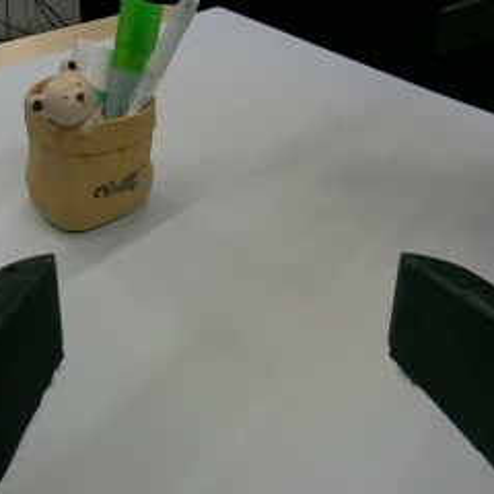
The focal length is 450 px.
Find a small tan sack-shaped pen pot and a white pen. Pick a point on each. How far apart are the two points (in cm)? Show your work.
Small tan sack-shaped pen pot: at (89, 171), depth ~ 26.2 cm
White pen: at (157, 73), depth ~ 25.8 cm
Difference across the image ~ 6.9 cm
Depth difference = 26.2 - 25.8 = 0.4 cm
Total distance = sqrt(difference across the image**2 + depth difference**2) = sqrt(6.9**2 + 0.4**2) = 6.9 cm
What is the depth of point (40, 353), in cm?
8.7
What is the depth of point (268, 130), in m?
0.41
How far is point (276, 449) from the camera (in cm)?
20.8
